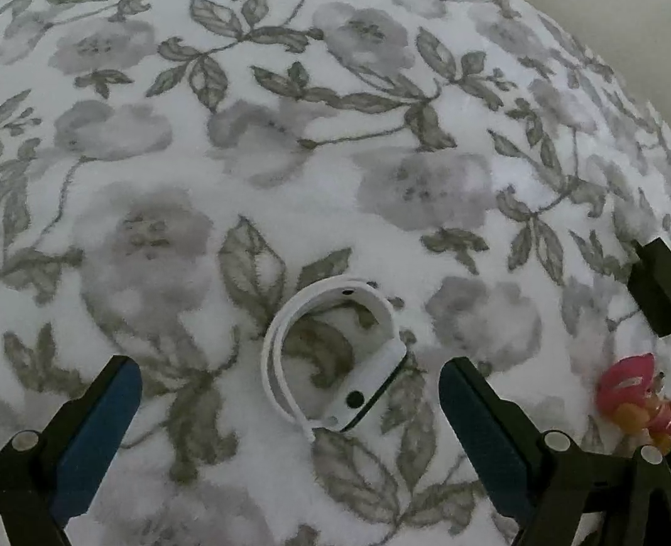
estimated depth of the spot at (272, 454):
0.14 m
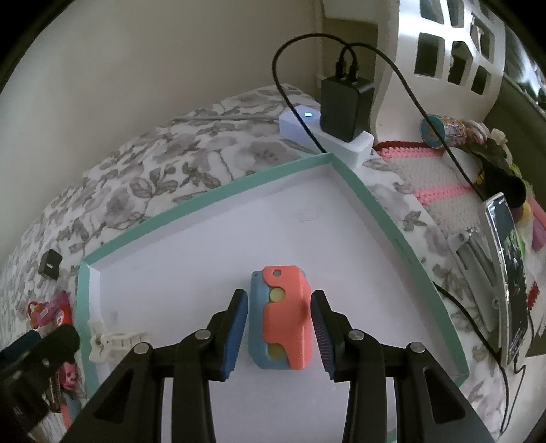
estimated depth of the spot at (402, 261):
0.14 m
